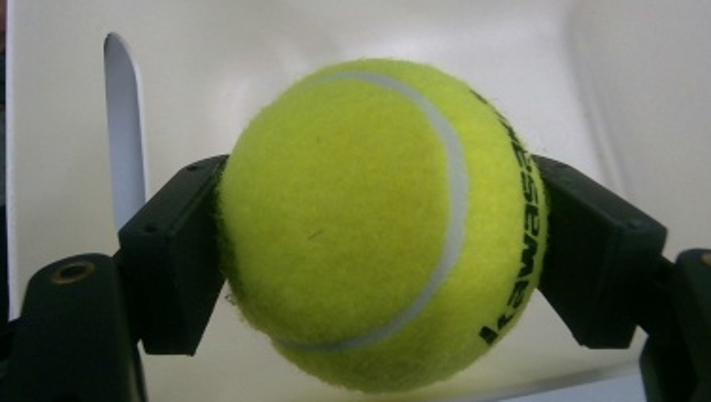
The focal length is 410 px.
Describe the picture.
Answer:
A black two-fingered gripper holds a yellow-green tennis ball with a pale curved seam and black lettering, above a white plastic container.
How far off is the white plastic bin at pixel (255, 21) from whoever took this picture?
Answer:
23.2 centimetres
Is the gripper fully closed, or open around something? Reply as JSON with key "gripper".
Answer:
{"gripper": "open around something"}
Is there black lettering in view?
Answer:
Yes, there is.
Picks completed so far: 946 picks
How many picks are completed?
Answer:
946 picks
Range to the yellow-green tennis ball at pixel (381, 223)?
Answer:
6.4 centimetres
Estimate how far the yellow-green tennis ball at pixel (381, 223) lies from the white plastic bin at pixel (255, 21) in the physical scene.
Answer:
20.8 centimetres
